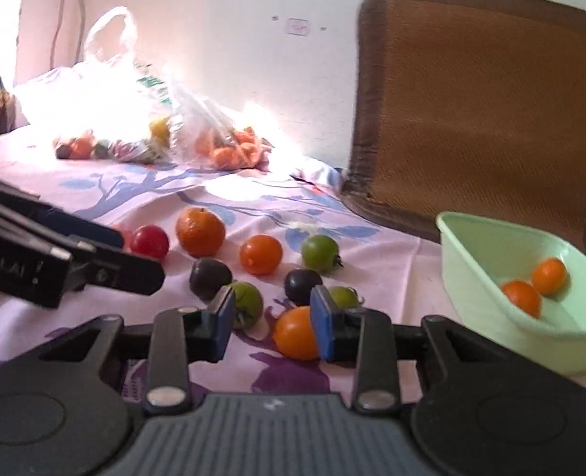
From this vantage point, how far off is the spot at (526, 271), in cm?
30

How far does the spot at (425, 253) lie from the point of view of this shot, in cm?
33

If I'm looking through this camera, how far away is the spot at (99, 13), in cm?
56

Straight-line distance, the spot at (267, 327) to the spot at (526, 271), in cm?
27

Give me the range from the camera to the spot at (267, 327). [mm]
211

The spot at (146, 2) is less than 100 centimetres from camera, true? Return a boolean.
true

